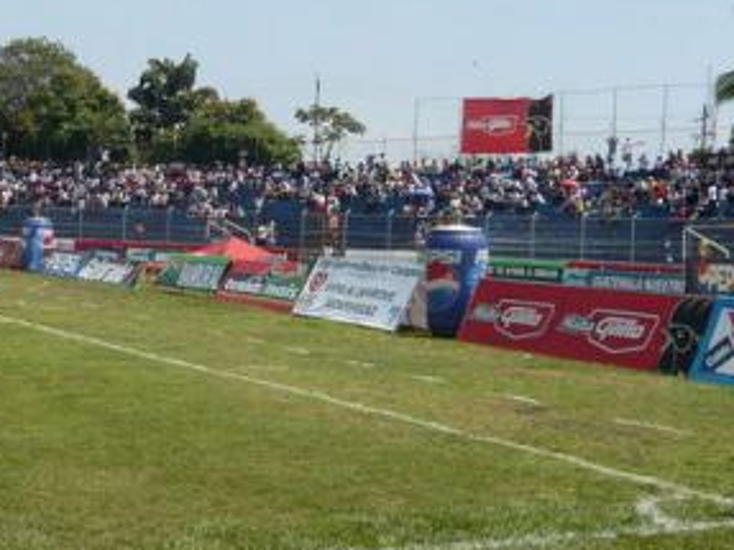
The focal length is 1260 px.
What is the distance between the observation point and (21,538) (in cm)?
654

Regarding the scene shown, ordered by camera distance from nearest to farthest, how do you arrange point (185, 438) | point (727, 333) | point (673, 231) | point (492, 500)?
point (492, 500) < point (185, 438) < point (727, 333) < point (673, 231)

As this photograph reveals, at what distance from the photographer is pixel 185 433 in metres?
10.3

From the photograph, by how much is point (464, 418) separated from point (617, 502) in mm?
3828

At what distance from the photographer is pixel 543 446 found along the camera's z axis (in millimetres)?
10490

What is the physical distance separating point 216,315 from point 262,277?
4.46 meters

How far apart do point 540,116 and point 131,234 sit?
1664 centimetres

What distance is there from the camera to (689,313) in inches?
682

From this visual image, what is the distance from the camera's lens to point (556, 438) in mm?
10941

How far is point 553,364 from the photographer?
18173mm

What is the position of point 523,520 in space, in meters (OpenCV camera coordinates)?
(0.91, 1.43, 7.53)

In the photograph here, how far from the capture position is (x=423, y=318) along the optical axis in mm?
23291

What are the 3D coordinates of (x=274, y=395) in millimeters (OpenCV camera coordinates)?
(-958, 1243, 13083)

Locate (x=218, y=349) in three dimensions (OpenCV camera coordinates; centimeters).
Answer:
(-215, 107, 1824)

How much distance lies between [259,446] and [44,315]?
14.6m

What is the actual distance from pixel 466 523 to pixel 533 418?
4.90 meters

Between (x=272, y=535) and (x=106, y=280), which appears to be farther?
(x=106, y=280)

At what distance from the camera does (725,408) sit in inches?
543

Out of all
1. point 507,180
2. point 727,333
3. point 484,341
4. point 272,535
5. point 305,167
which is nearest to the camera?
point 272,535

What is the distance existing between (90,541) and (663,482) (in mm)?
4283

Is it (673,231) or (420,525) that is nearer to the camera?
(420,525)

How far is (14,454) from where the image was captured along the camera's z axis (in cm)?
907

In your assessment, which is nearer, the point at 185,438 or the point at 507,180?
the point at 185,438
